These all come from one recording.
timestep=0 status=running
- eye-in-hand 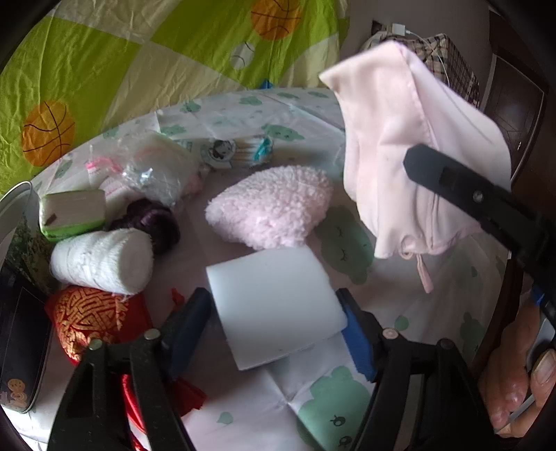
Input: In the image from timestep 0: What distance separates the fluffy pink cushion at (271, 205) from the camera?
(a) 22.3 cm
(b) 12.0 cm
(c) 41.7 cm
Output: (b)
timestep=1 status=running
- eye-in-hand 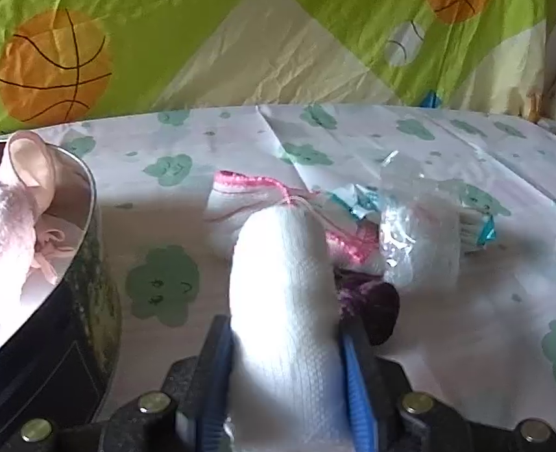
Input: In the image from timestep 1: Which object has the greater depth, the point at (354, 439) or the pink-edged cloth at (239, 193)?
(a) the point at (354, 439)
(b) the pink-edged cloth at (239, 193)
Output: (b)
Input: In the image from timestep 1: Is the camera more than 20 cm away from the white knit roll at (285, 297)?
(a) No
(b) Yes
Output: (a)
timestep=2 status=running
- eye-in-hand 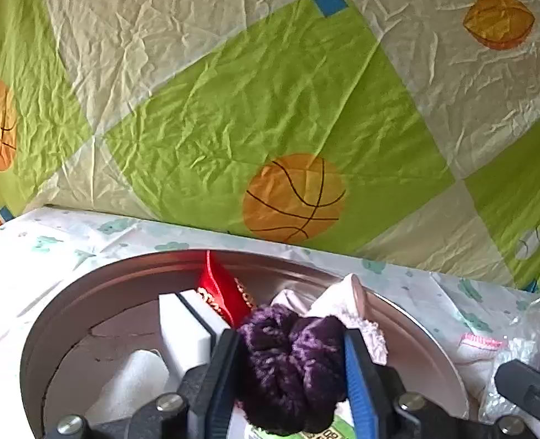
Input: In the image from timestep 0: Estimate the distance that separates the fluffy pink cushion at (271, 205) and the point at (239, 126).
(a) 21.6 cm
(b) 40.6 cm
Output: (a)
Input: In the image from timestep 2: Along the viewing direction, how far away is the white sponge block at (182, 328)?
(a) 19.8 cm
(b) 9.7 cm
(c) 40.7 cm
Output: (a)
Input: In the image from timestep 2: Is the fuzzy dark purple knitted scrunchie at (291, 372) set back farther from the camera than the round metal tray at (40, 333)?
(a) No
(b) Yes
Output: (a)
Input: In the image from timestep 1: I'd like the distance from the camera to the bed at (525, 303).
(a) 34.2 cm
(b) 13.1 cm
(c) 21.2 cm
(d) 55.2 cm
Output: (c)
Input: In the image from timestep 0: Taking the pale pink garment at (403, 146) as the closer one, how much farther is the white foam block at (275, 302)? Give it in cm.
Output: 2.5 cm
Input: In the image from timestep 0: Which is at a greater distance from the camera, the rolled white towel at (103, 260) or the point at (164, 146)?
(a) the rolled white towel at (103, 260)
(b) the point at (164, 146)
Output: (b)
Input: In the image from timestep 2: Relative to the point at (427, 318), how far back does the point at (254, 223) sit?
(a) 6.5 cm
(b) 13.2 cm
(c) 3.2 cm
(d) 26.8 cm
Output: (b)
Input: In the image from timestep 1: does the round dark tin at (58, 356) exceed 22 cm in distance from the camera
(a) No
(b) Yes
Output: (a)
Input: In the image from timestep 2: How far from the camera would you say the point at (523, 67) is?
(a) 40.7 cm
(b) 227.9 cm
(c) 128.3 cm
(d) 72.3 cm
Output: (a)
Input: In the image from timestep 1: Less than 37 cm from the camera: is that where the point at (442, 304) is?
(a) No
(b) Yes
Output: (b)
